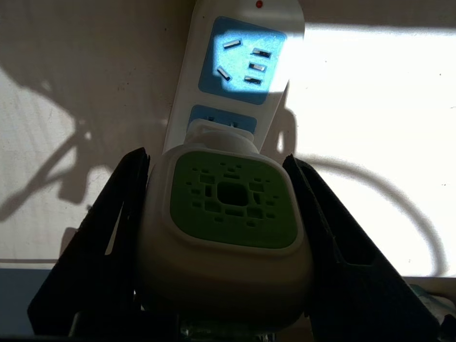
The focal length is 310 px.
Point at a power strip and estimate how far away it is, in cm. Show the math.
Location: (247, 32)
Edges: (182, 64), (285, 87)
Size in the image = sqrt((285 - 182)**2 + (87 - 64)**2) = 106 px
Actual size ~ 4.8 cm
Distance = focal length * actual size / size in the image = 310 * 4.8 / 106 = 14.0 cm
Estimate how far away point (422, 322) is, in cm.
6.5
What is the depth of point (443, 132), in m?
0.208
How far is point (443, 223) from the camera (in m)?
0.250
